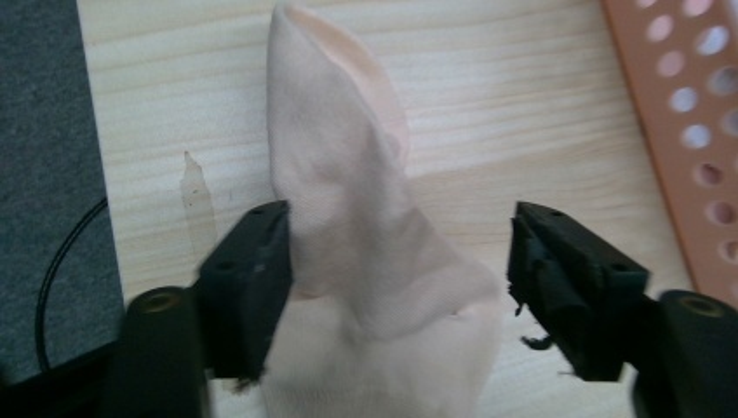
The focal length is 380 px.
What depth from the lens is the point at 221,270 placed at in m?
0.069

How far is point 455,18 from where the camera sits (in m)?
0.164

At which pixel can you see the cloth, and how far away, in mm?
(357, 216), 108 mm

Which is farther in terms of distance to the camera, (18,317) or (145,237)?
(18,317)

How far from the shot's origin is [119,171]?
0.140 m

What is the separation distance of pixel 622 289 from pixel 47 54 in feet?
3.471

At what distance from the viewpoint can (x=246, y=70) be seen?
0.151 m

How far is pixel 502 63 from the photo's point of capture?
164 millimetres

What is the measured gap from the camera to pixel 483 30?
6.50 inches

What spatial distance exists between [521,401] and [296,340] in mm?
93

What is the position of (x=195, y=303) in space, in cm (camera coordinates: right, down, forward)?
(-3.1, 1.7, 6.7)

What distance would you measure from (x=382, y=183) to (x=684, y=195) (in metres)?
0.136

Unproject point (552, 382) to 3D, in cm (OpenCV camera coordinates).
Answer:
(7.3, 6.9, 14.9)

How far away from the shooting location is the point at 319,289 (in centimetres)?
12.0

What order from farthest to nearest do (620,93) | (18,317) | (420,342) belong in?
(18,317) > (620,93) > (420,342)

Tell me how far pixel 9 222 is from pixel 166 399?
0.946 m

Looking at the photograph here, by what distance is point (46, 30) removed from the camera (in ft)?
2.568
